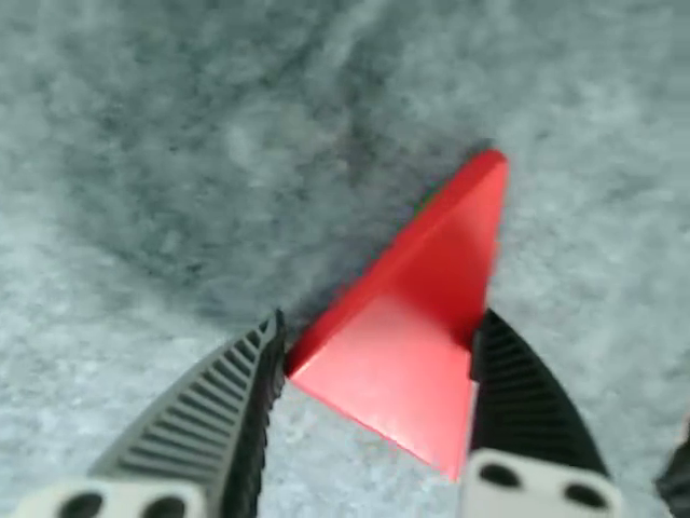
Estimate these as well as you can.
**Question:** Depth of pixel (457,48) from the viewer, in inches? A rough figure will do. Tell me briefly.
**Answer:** Along the camera's viewing axis, pixel (457,48) is 4 in out.

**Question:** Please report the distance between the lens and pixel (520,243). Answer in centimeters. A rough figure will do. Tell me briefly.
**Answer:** The camera is separated from pixel (520,243) by 12 cm.

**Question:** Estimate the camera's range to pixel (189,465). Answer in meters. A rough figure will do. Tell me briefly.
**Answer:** In this image, the depth of pixel (189,465) is roughly 0.08 m.

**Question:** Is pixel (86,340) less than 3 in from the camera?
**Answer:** no

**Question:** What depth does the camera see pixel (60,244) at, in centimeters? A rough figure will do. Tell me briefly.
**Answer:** The depth of pixel (60,244) is 11 cm.

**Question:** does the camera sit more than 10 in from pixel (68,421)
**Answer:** no

